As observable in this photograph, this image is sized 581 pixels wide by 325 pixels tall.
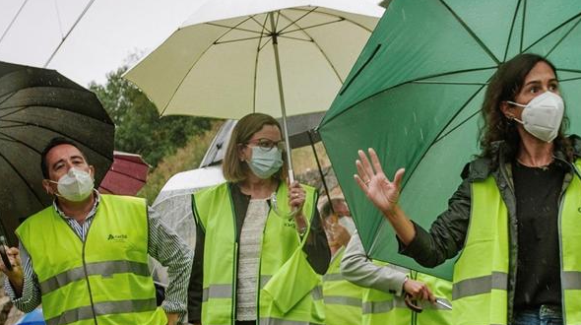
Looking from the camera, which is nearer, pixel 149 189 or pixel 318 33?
pixel 318 33

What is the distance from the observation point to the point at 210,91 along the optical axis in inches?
237

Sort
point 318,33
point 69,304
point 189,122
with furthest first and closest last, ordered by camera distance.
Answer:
1. point 189,122
2. point 318,33
3. point 69,304

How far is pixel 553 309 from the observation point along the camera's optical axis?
321cm

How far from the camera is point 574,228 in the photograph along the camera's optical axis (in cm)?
322

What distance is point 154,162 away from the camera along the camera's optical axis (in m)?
40.4

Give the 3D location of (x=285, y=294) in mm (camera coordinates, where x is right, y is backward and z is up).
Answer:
(-28, -4648, -684)

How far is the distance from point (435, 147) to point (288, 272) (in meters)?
1.23

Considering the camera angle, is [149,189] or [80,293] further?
[149,189]

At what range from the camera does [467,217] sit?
3380 millimetres

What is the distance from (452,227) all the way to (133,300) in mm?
2181

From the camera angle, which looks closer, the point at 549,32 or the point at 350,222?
the point at 549,32

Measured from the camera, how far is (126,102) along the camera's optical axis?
46.9 metres

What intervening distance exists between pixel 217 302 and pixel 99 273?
0.66 meters

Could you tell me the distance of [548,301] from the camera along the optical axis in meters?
3.22

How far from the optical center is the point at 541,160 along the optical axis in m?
3.48

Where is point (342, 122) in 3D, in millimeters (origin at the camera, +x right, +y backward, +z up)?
(213, -3749, 162)

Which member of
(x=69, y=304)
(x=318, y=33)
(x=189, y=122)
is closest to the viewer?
(x=69, y=304)

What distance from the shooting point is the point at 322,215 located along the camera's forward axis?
20.7 feet

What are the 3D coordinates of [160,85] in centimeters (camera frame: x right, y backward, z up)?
(-85, -597, 50)

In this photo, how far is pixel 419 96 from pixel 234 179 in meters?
1.60

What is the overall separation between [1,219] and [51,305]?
58 cm

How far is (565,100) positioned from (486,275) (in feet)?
3.19
